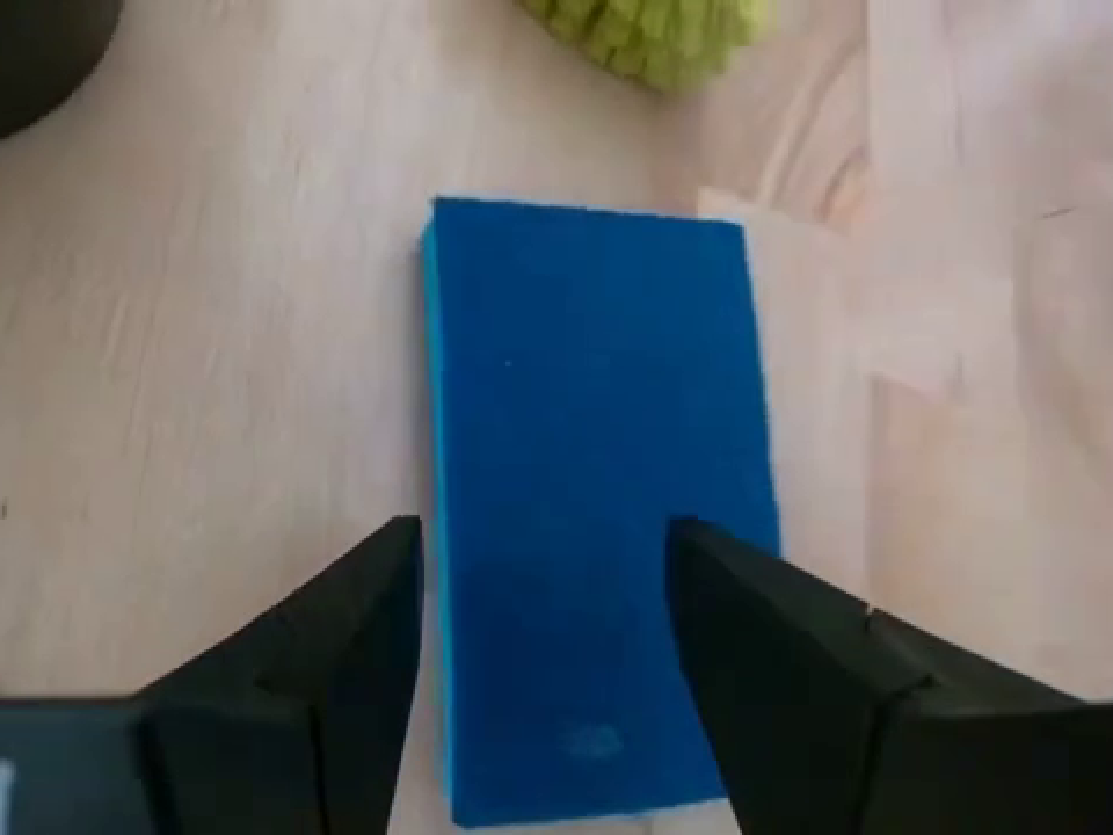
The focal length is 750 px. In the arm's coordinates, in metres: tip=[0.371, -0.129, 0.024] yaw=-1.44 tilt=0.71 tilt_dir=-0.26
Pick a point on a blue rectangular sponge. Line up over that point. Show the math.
Blue rectangular sponge: pixel (601, 427)
Going straight down, the gripper lands at: (514, 567)
Gap right in the image ≈ 0.016 m
Gap up in the image ≈ 0.024 m
Image right, in the arm's axes = (cos(yaw), sin(yaw)) = (cos(-1.44), sin(-1.44)) = (0.130, -0.991)
Image up, in the arm's axes = (-sin(yaw), cos(yaw)) = (0.991, 0.130)
Move = gap right × image right + gap up × image up = 0.016 × (0.130, -0.991) + 0.024 × (0.991, 0.130) = (0.026, -0.013) m
Goal = tip + move = (0.371, -0.129) + (0.026, -0.013) = (0.397, -0.142) m
Length of the move = √(0.026² + (-0.013)²) = 0.029 m
Lined up before the move (within 0.02 m)? 0.029 ≥ 0.02, so no
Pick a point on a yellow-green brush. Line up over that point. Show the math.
Yellow-green brush: pixel (664, 42)
Going straight down, the gripper lands at: (514, 567)
Gap right in the image ≈ 0.030 m
Gap up in the image ≈ 0.105 m
Image right, in the arm's axes = (cos(yaw), sin(yaw)) = (cos(-1.44), sin(-1.44)) = (0.130, -0.991)
Image up, in the arm's axes = (-sin(yaw), cos(yaw)) = (0.991, 0.130)
Move = gap right × image right + gap up × image up = 0.030 × (0.130, -0.991) + 0.105 × (0.991, 0.130) = (0.108, -0.016) m
Goal = tip + move = (0.371, -0.129) + (0.108, -0.016) = (0.479, -0.145) m
Length of the move = √(0.108² + (-0.016)²) = 0.109 m
Lined up before the move (within 0.02 m)? 0.109 ≥ 0.02, so no
